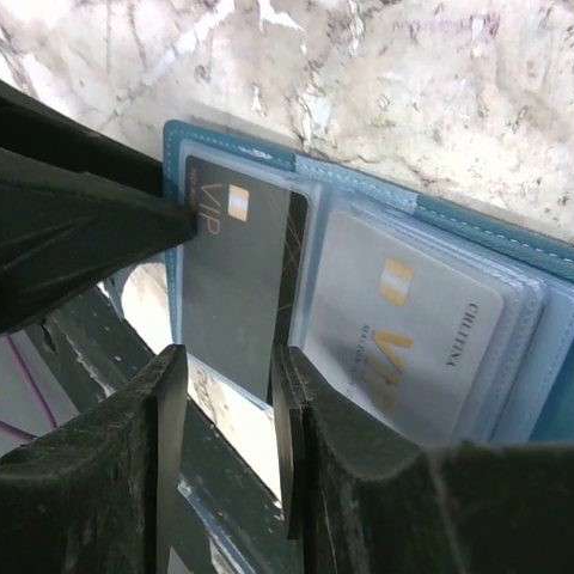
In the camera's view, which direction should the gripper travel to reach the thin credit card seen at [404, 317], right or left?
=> Right
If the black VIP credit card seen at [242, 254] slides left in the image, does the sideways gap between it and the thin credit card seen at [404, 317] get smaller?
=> No
